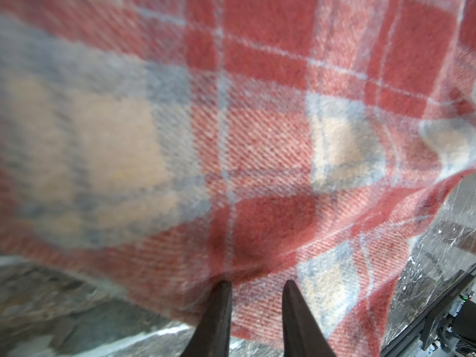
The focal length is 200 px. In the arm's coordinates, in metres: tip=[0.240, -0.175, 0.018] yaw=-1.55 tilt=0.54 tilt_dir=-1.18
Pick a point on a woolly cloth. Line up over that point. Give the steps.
Woolly cloth: pixel (252, 139)
Going straight down, the gripper lands at: (246, 279)
Gap right in the picture ~ -0.002 m
Gap up in the picture ~ 0.067 m
Picture right, in the arm's axes = (cos(yaw), sin(yaw)) = (cos(-1.55), sin(-1.55)) = (0.021, -1.000)
Picture up, in the arm's axes = (-sin(yaw), cos(yaw)) = (1.000, 0.021)
Move = gap right * picture right + gap up * picture up = -0.002 * (0.021, -1.000) + 0.067 * (1.000, 0.021) = (0.067, 0.003) m
Target = tip + move = (0.240, -0.175) + (0.067, 0.003) = (0.307, -0.172) m
Distance to move = sqrt(0.067**2 + 0.003**2) = 0.067 m
Lined up to begin with (within 0.02 m)? 0.067 >= 0.02, so no
